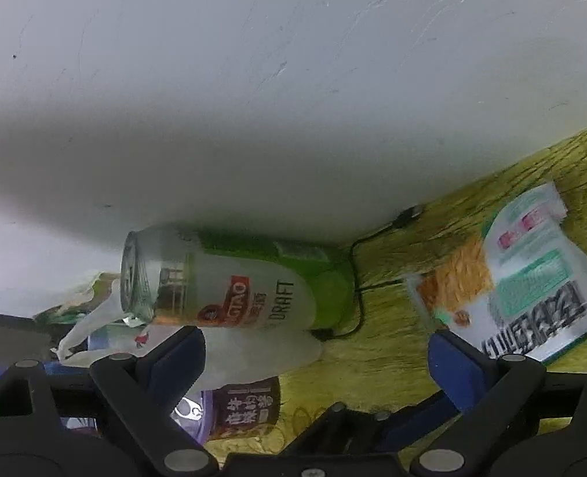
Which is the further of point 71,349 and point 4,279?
point 4,279

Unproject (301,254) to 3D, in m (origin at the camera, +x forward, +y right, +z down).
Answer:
(0.304, 0.006, 0.011)

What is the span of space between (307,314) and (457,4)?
0.23 m

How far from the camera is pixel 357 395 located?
12.06 inches

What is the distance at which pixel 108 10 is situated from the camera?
10.8cm

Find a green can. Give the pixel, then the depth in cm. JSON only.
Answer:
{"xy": [233, 288], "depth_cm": 26.7}

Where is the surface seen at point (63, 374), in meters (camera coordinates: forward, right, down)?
(0.084, -0.052, 0.031)

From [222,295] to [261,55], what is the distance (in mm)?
164

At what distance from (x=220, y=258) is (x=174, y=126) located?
0.11 meters

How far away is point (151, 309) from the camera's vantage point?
0.828ft

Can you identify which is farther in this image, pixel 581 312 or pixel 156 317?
pixel 156 317

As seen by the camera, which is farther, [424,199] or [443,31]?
[424,199]

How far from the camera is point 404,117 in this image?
17.3 centimetres

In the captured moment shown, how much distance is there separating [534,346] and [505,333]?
16 mm

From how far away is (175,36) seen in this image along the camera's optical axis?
0.12 metres

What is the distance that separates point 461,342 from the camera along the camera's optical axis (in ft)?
0.38

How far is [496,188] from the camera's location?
8.85 inches

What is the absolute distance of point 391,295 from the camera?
29.0 centimetres
